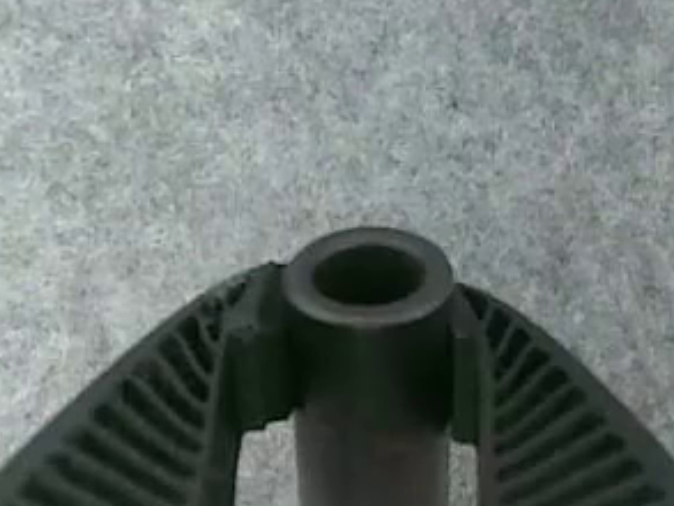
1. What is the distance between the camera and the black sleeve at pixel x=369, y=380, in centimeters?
12.5 centimeters
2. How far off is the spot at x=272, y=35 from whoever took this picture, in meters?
0.249 meters
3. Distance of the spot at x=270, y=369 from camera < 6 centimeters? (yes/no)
no
